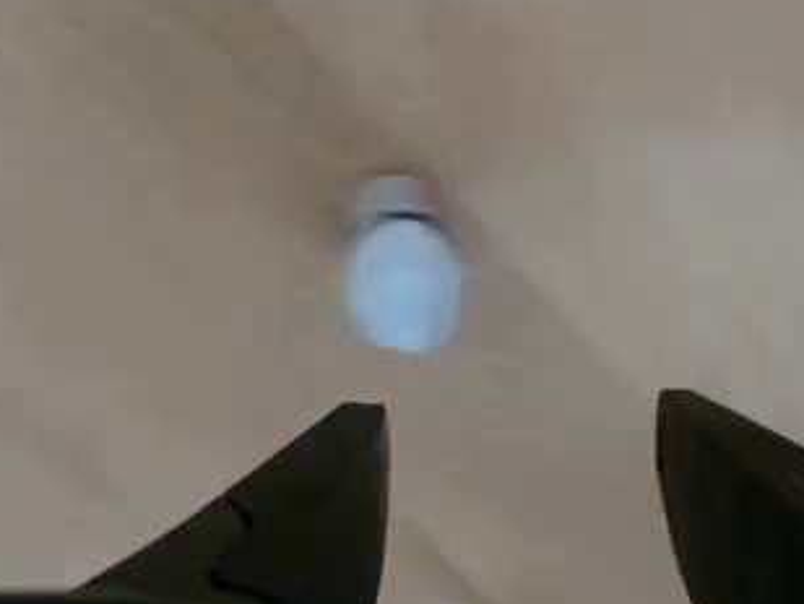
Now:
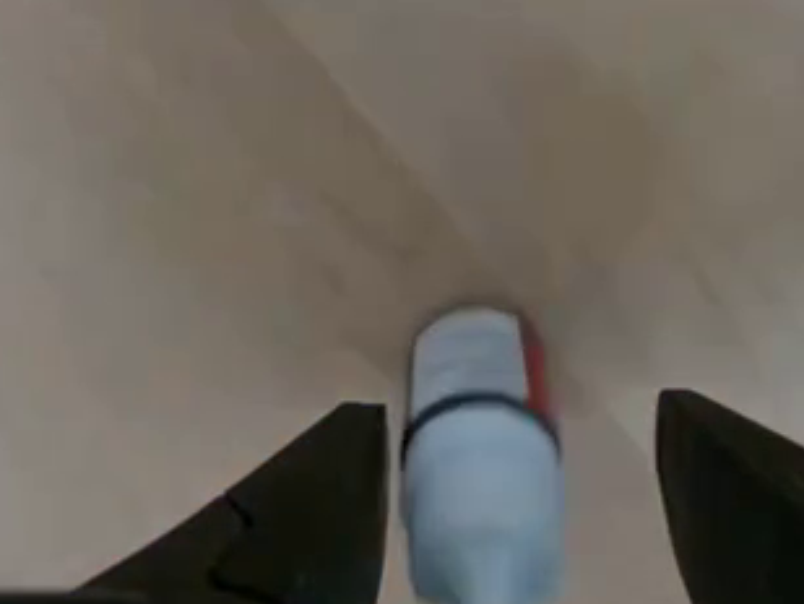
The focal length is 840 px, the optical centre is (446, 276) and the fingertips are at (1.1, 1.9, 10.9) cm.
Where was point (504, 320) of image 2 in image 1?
[422, 182]
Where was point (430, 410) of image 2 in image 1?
[370, 226]
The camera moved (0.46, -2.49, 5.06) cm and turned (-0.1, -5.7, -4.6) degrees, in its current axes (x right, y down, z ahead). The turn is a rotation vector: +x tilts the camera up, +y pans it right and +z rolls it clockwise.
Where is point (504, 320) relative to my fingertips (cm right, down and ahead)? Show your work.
Match in image 1: (422, 182)
Lens distortion: small
Corrected for the turn = (422, 182) rotated by (0.1, 5.7, 4.6) degrees = (513, 182)
Shift in y = 182 − 320 = -138 px
Pixels from centre = 182 − 276 = -94 px
Depth = (focal length × move down − pixels from centre × move ahead) / shift = (840 × (-2.49) − (-94) × 5.06) / (-138) = (-2091.6 − (-475.64)) / (-138) = -1615.96 / (-138) = 11.7 cm
Right of the camera = (x − centre x) × depth / focal length = (504 − 446) × 11.7 / 840 = 0.8 cm
Down from the camera = (y − centre y) × depth / focal length = (320 − 276) × 11.7 / 840 = 0.6 cm
Offset = (right, down, depth) − fingertips = (0.8, 0.6, 11.7) − (1.1, 1.9, 10.9) = (-0.3, -1.3, 0.8) cm
Between the fingers? maybe
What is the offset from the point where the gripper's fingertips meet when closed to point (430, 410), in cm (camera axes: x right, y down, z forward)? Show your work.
Match in image 1: (370, 226)
Lens distortion: small
Corrected for the turn = (370, 226) rotated by (0.1, 5.7, 4.6) degrees = (458, 222)
Shift in y = 222 − 410 = -188 px
Pixels from centre = 222 − 276 = -54 px
Depth = (focal length × move down − pixels from centre × move ahead) / shift = (840 × (-2.49) − (-54) × 5.06) / (-188) = (-2091.6 − (-273.24)) / (-188) = -1818.36 / (-188) = 9.7 cm
Right of the camera = (x − centre x) × depth / focal length = (430 − 446) × 9.7 / 840 = -0.2 cm
Down from the camera = (y − centre y) × depth / focal length = (410 − 276) × 9.7 / 840 = 1.5 cm
Offset = (right, down, depth) − fingertips = (-0.2, 1.5, 9.7) − (1.1, 1.9, 10.9) = (-1.3, -0.4, -1.2) cm
Between the fingers? yes
